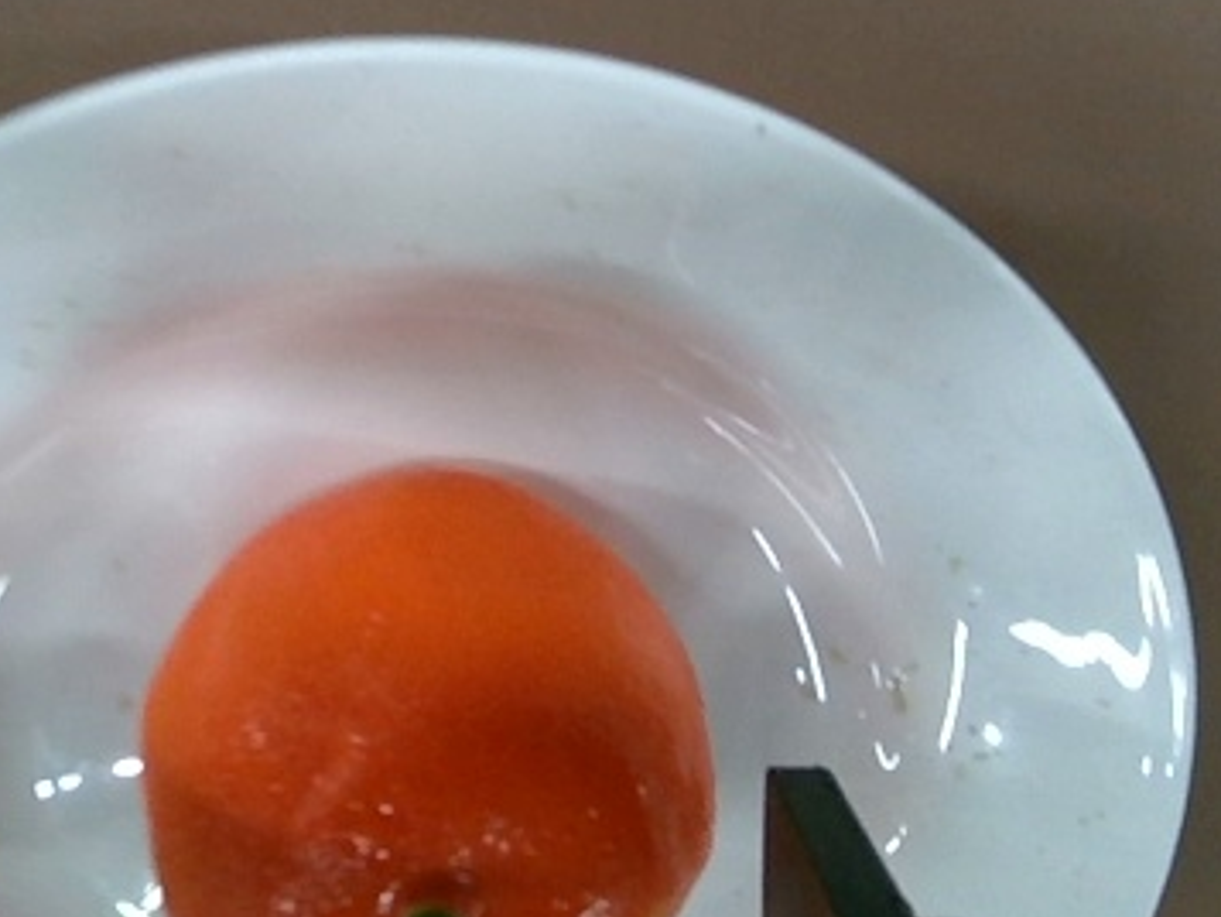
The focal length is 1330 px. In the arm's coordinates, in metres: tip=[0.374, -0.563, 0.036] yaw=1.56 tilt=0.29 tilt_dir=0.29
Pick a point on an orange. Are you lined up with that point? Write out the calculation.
Orange: pixel (429, 761)
Spot straight below the gripper: (375, 796)
Error right in the image ~ 0.006 m
Error up in the image ~ 0.017 m
Image right, in the arm's axes = (cos(yaw), sin(yaw)) = (cos(1.56), sin(1.56)) = (0.011, 1.000)
Image up, in the arm's axes = (-sin(yaw), cos(yaw)) = (-1.000, 0.011)
Move = error right * image right + error up * image up = 0.006 * (0.011, 1.000) + 0.017 * (-1.000, 0.011) = (-0.017, 0.006) m
Target = tip + move = (0.374, -0.563) + (-0.017, 0.006) = (0.357, -0.557) m
Distance to move = sqrt((-0.017)**2 + 0.006**2) = 0.018 m
Lined up (within 0.02 m)? 0.018 < 0.02, so yes
